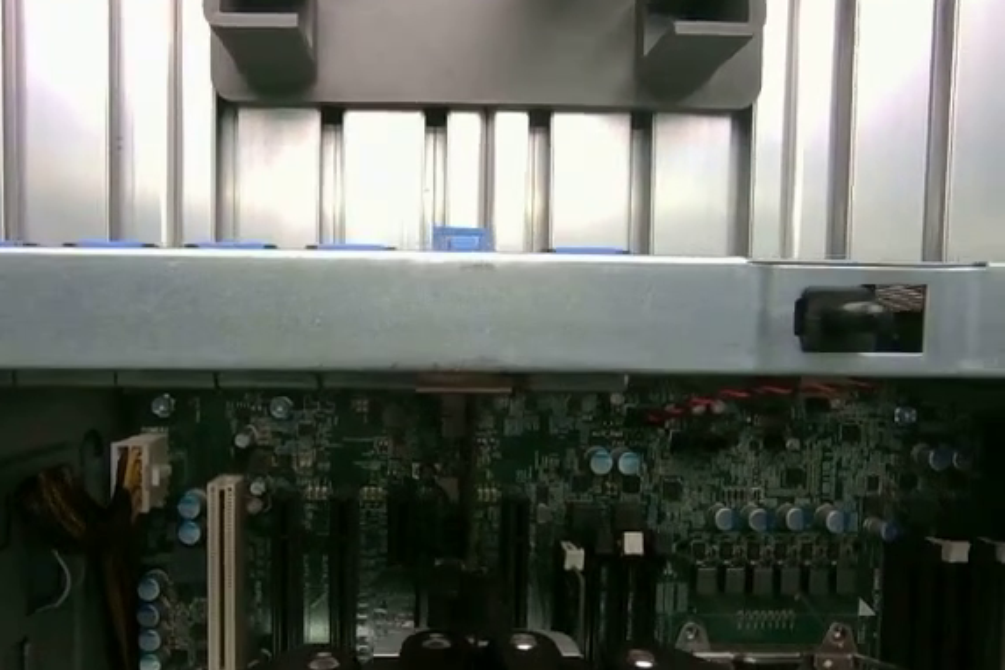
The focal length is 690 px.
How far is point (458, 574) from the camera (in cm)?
24.5
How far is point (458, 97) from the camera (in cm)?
26.1
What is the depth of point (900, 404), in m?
0.254
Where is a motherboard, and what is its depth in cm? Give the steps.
Pixel: (762, 495)
Endpoints: (141, 548), (961, 514)
Size in the image = √((961 − 141)² + (548 − 514)²) = 821 px
True size ≈ 30.2 cm
Depth = focal length × true size ÷ size in the image = 690 × 30.2 ÷ 821 = 25.4 cm
